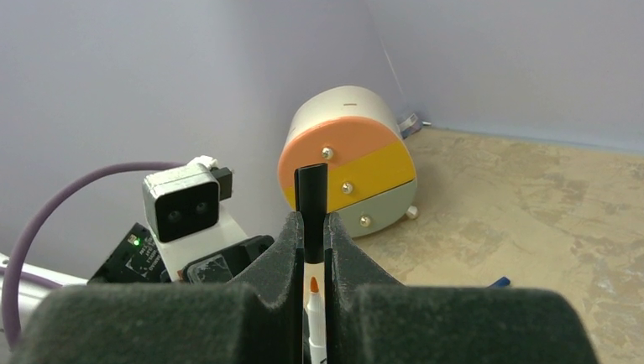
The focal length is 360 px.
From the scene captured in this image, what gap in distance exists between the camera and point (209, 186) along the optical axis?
8.89 inches

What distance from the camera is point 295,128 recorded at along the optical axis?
634mm

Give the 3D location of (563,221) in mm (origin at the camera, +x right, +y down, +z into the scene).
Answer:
(354, 58, 528)

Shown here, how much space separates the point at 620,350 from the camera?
1.246 ft

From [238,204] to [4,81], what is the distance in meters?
0.44

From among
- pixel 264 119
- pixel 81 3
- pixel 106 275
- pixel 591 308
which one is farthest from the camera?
pixel 264 119

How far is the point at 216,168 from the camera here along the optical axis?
0.25 m

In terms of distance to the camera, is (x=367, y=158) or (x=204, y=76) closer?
(x=367, y=158)

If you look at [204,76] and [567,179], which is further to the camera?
[204,76]

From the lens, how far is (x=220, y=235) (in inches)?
9.78

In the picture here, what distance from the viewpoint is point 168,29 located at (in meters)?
0.64

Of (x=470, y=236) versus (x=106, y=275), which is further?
(x=470, y=236)

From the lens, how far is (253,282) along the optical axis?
0.254 ft

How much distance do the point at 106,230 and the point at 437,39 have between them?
2.458 feet

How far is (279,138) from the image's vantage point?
800 millimetres

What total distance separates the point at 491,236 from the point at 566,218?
105 millimetres

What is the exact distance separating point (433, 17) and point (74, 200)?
0.76 meters

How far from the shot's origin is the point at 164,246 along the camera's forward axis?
9.01 inches

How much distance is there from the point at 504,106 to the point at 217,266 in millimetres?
692

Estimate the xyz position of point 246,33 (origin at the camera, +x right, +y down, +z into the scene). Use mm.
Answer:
(-150, -294, 716)

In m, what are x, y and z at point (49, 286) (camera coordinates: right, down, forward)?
(-0.249, 0.096, 0.325)

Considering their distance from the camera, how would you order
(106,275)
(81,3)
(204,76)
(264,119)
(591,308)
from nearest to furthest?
1. (106,275)
2. (591,308)
3. (81,3)
4. (204,76)
5. (264,119)

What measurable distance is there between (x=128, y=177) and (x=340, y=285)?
693mm
